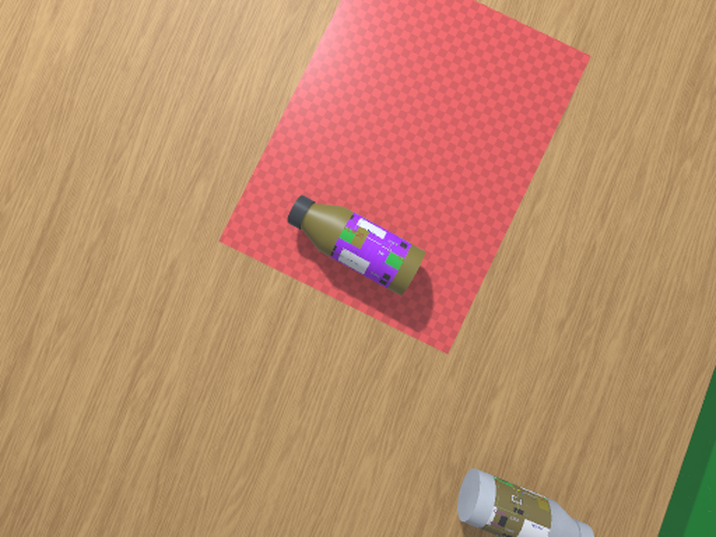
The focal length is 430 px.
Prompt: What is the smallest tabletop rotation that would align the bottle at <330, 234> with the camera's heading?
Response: 63°.

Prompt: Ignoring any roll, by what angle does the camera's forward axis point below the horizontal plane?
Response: 88°.

